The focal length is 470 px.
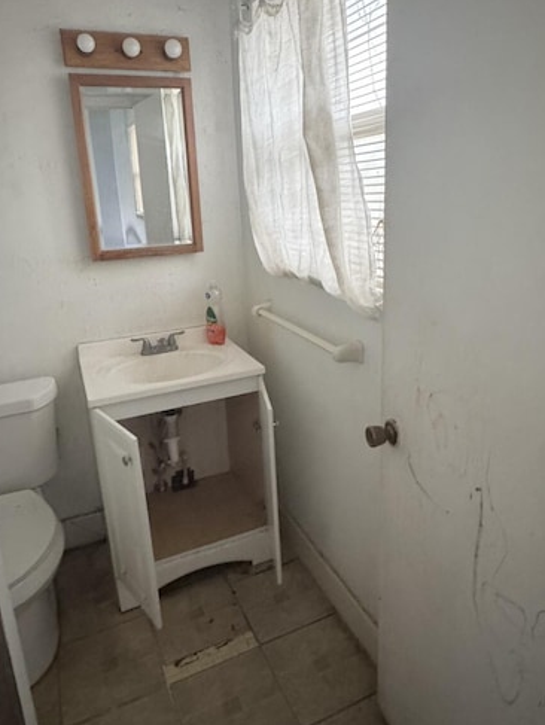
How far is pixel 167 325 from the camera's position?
198 cm

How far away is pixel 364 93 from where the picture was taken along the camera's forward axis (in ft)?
3.69

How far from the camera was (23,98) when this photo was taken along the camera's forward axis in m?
1.53

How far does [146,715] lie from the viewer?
57.4 inches

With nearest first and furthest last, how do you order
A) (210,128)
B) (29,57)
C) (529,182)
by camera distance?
(529,182), (29,57), (210,128)

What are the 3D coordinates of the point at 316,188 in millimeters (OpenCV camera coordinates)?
(117, -467, 1192)

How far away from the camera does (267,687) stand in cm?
151

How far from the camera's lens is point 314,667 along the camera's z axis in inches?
61.4

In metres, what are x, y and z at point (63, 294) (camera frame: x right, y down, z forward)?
(-0.80, -0.28, 1.79)

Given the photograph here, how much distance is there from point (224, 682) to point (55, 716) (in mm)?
483

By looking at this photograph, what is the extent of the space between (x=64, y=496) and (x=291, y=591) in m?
1.00

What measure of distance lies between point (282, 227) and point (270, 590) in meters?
1.33

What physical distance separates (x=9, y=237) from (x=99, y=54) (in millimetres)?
717

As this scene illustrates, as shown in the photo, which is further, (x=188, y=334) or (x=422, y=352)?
(x=188, y=334)

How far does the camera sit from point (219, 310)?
2030mm

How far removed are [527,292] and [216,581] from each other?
1649mm

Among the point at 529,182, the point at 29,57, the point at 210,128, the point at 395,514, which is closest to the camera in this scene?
the point at 529,182

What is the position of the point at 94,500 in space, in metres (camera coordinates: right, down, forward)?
(-0.76, 0.58, 2.10)

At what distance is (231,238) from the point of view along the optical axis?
1961 mm

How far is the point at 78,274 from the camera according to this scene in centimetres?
179

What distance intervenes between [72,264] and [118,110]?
59 centimetres

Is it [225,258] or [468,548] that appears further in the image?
[225,258]

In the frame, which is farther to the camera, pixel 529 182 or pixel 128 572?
pixel 128 572
